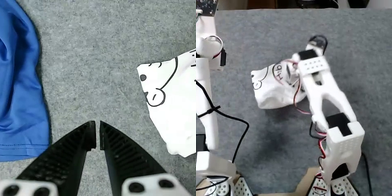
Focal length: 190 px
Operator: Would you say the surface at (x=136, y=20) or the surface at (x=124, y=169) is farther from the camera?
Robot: surface at (x=136, y=20)
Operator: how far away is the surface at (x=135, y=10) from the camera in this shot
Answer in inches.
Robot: 11.1
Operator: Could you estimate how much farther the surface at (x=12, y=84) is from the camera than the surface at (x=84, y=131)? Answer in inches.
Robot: 6.8
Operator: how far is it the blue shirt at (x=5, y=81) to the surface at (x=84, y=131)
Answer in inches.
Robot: 8.4
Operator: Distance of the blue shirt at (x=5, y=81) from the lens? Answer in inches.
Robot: 11.2
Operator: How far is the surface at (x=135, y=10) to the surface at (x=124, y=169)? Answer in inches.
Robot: 10.3
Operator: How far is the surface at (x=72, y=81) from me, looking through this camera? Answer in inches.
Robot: 12.0
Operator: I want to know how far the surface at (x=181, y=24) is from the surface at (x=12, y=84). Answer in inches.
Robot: 10.7
